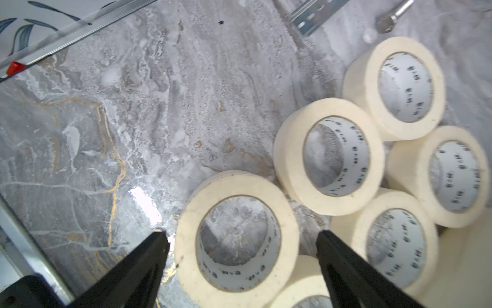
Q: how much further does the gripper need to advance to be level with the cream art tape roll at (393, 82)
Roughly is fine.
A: approximately 0.19 meters
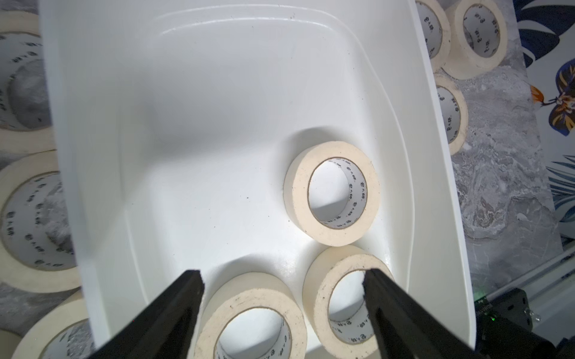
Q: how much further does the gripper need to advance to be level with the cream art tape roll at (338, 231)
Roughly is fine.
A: approximately 0.12 meters
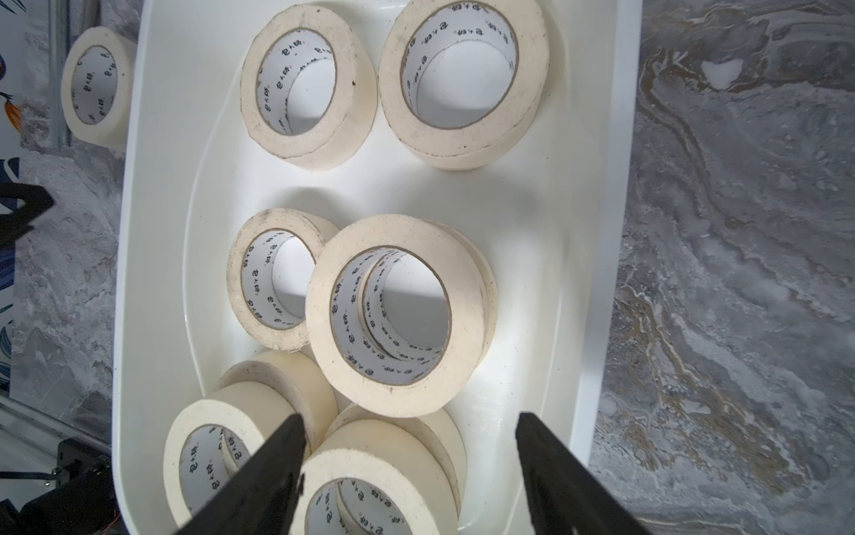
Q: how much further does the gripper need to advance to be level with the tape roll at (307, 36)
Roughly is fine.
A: approximately 0.24 meters
